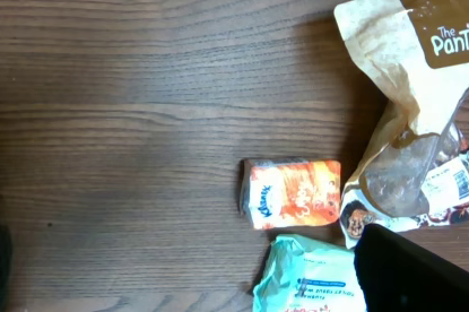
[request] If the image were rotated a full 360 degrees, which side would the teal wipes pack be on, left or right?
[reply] Right.
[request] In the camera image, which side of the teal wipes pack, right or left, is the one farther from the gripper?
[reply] Right.
